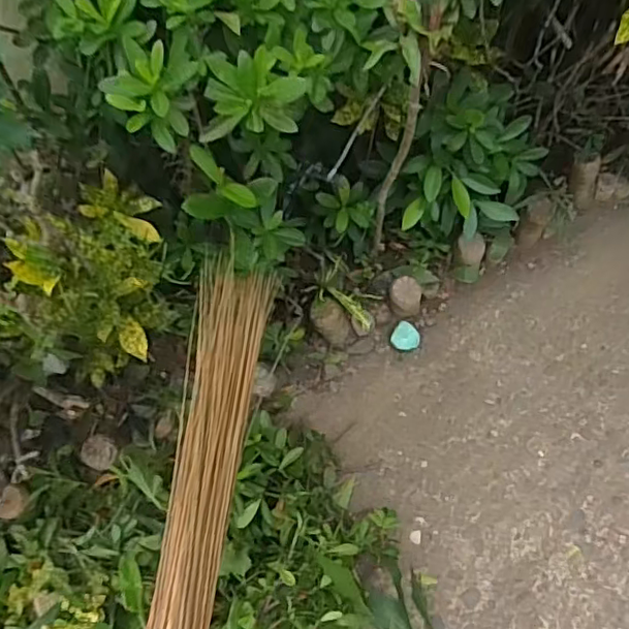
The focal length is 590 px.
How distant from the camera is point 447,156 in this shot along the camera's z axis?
1.204 m

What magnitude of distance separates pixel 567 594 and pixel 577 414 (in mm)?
418

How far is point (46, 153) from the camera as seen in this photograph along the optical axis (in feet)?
3.609

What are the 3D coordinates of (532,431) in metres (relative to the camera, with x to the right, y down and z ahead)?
(0.524, 0.281, 1.342)

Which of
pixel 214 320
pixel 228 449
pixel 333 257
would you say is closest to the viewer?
pixel 228 449

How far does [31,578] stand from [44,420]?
353 millimetres

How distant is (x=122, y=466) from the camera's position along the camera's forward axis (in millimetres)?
1175

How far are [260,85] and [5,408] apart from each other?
86.6 cm

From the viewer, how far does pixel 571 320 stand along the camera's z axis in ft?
4.769

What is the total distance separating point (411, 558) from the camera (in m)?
1.257

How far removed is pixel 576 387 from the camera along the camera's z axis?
1.377m

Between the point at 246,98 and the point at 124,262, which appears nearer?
the point at 246,98

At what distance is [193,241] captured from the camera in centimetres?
117.1

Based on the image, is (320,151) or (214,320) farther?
(320,151)

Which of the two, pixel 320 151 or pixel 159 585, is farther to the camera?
pixel 320 151

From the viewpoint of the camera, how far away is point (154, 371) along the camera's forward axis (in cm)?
150.0

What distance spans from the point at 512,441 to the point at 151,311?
855 millimetres

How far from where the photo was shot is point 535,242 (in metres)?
1.525

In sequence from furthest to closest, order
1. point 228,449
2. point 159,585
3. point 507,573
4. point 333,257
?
point 333,257
point 507,573
point 228,449
point 159,585

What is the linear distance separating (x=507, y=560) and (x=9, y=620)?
1.020m

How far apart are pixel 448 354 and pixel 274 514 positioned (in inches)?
22.95

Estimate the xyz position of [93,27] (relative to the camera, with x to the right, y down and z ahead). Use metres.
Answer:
(-0.234, -0.307, 0.732)

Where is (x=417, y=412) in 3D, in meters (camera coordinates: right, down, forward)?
(0.254, 0.242, 1.407)
